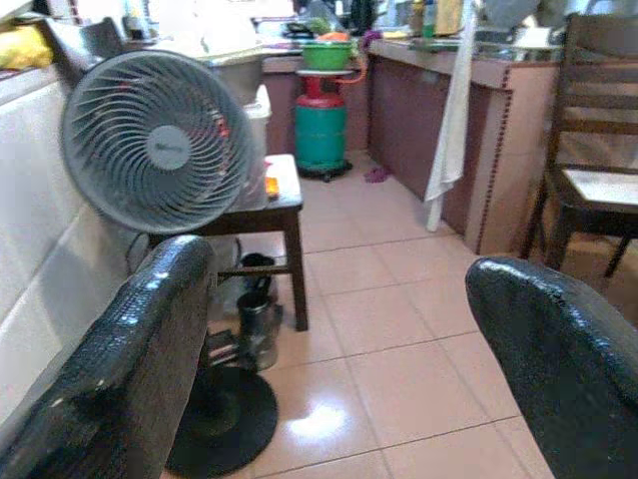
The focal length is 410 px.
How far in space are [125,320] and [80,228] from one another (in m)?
0.864

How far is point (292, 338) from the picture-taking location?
1.163 meters

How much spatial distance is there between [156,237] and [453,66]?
120.9 centimetres

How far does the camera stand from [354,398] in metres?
0.991

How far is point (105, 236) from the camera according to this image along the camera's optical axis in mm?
936

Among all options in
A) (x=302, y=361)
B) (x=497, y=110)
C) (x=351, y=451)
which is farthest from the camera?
(x=497, y=110)

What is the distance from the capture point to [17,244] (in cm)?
59.2

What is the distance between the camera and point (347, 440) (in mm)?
905

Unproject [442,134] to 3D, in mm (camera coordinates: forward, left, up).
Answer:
(1513, -460, 391)

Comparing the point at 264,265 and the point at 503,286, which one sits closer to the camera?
the point at 503,286

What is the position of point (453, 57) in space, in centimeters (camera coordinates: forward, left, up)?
(149.8, -49.8, 67.5)

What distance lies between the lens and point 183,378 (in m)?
0.084

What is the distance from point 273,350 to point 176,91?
716 millimetres

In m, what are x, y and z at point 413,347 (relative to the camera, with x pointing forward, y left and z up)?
(1.129, -0.261, -0.299)

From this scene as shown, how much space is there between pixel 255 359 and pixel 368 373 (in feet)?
0.954

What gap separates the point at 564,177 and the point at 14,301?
130.4 centimetres

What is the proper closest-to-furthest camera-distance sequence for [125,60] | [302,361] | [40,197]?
[125,60] → [40,197] → [302,361]

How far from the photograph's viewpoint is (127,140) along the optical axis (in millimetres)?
553

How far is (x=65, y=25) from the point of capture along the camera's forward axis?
821mm

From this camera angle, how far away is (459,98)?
1.430m

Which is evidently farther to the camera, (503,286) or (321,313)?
(321,313)

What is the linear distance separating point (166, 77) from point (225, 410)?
0.723m

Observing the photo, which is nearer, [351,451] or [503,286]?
[503,286]
